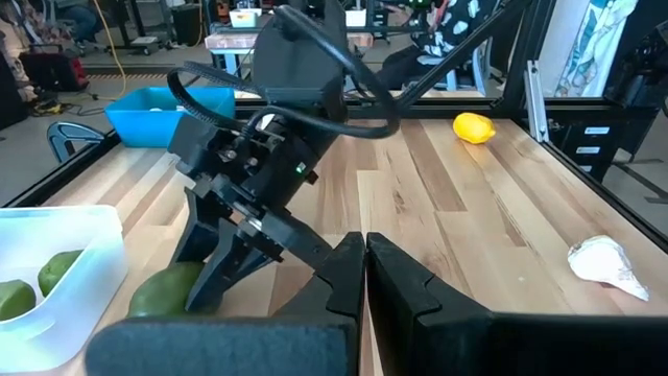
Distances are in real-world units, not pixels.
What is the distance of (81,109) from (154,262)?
3.54 m

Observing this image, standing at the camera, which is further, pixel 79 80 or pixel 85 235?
pixel 79 80

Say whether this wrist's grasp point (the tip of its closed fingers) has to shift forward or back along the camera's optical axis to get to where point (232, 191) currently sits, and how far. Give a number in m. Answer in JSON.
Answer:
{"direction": "forward", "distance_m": 0.122}

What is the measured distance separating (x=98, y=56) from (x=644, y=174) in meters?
5.41

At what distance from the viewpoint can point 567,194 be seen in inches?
16.90

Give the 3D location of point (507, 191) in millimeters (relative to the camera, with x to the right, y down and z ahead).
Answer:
(223, 1, 438)

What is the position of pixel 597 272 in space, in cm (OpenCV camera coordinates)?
(23.2, 7.2, 29.7)

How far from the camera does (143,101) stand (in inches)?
23.73

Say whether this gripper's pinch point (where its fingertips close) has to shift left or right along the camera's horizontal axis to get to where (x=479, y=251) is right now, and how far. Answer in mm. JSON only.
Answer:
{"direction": "right", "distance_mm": 137}

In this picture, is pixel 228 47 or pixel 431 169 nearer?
pixel 431 169

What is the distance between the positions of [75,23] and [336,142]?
14.585 ft

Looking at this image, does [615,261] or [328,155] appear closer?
[615,261]

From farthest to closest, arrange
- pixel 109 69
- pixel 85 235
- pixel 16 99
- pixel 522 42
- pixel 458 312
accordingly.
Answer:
1. pixel 109 69
2. pixel 16 99
3. pixel 522 42
4. pixel 85 235
5. pixel 458 312

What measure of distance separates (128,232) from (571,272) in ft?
1.51

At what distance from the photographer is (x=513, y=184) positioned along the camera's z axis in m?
0.45

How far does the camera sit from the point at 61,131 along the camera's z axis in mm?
531

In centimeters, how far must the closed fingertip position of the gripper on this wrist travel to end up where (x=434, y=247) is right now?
26.2

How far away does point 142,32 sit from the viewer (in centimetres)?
455.0

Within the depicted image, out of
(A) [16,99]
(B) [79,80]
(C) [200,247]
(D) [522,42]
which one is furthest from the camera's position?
(B) [79,80]

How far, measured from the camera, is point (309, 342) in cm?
3.5

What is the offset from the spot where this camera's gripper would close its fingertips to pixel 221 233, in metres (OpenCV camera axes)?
(-0.096, 0.013, 0.144)

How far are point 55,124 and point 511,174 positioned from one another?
0.70 meters

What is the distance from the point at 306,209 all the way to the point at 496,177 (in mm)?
269

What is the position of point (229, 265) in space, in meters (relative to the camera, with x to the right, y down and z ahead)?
(-0.080, 0.056, 0.251)

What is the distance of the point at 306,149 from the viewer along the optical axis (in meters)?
0.25

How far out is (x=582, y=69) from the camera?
2.38m

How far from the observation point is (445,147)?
1.788 feet
